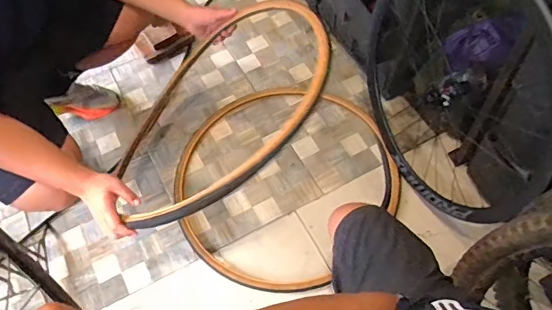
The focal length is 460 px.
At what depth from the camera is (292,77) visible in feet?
5.037

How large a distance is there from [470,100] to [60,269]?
1.127 m

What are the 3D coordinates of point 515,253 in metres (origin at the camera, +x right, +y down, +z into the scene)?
(0.410, 0.169, 0.769)

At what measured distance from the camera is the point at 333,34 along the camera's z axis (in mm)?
1604

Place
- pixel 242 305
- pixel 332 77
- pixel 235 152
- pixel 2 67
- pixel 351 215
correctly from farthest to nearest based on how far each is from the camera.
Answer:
1. pixel 332 77
2. pixel 235 152
3. pixel 242 305
4. pixel 2 67
5. pixel 351 215

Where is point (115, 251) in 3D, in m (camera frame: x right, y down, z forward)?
(-0.444, 0.269, 1.259)

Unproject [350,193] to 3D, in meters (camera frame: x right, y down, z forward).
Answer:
(0.213, 0.111, 1.298)

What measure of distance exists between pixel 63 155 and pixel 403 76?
0.906 metres

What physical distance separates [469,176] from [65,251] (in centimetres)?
111.1

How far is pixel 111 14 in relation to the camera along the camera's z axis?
3.970 feet

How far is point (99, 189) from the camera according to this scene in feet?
3.039

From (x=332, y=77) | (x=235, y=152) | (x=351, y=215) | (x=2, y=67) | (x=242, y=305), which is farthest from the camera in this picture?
(x=332, y=77)

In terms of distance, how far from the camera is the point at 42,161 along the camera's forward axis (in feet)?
3.021

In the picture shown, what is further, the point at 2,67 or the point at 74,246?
the point at 74,246

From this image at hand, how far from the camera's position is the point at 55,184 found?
0.928 meters

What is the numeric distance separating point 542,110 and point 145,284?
3.300 ft

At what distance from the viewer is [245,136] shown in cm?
140.4

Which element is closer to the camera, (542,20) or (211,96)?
(542,20)

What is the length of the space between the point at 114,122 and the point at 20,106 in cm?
43.6

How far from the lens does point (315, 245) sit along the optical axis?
1208 millimetres

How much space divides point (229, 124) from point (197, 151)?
0.151m

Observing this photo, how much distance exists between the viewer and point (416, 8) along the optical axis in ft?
3.673
